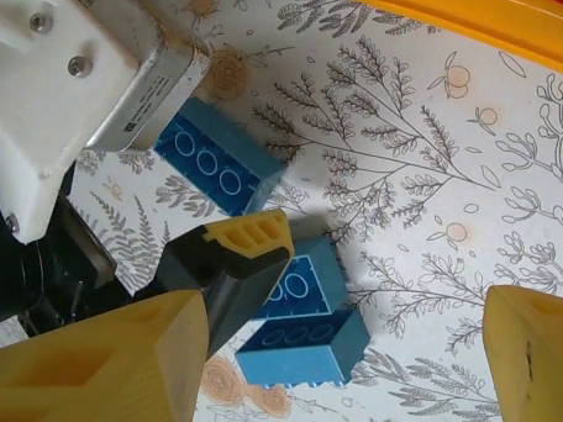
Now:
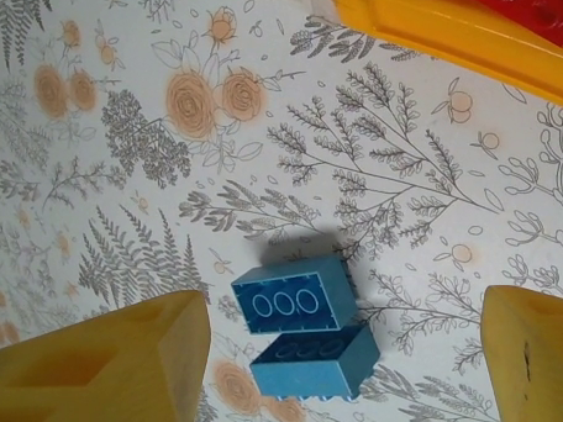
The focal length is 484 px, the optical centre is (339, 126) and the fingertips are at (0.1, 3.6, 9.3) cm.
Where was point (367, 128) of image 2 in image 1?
[359, 106]
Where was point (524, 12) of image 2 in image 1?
out of view
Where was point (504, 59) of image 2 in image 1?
[512, 28]
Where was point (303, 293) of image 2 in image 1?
[292, 278]
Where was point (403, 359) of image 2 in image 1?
[394, 342]
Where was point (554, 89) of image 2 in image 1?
out of view
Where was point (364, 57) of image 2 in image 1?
[357, 31]
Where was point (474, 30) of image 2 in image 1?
out of view
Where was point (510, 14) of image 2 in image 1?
out of view
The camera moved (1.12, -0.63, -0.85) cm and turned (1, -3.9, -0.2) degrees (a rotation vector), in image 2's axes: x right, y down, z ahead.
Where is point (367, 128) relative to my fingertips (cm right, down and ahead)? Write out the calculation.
Same point in image 1: (359, 106)
Lens distortion: small
With the camera's turn undone = (359, 106) rotated by (-1, 3.9, 0.2) degrees = (392, 115)
Disparity in x = 392 - 367 = 25 px
Pixels from centre = 392 - 339 = 53 px
Depth = (focal length · move right - pixels from centre · move ahead) / disparity = (484 · 1.12 - 53 · (-0.85)) / 25 = (542.08 - (-45.05)) / 25 = 587.13 / 25 = 23.5 cm
Right of the camera = (x - centre x) · depth / focal length = (367 - 339) · 23.5 / 484 = 1.4 cm
Down from the camera = (y - centre y) · depth / focal length = (128 - 126) · 23.5 / 484 = 0.1 cm
From the fingertips = (right, down, depth) - fingertips = (1.4, 0.1, 23.5) - (0.1, 3.6, 9.3) = (1.3, -3.5, 14.2) cm
Between the fingers? no
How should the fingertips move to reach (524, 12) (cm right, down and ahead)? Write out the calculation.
Same point in image 1: out of view, so can't triangulate
Estimated depth ≈ 13.5 cm
Right of the camera = (x - centre x) · depth / focal length = (524 - 339) · 13.5 / 484 = 5.2 cm
Down from the camera = (y - centre y) · depth / focal length = (12 - 126) · 13.5 / 484 = -3.2 cm
From the fingertips = (right, down, depth) - fingertips = (5.2, -3.2, 13.5) - (0.1, 3.6, 9.3) = (5.1, -6.8, 4.2) cm
Between the fingers? no
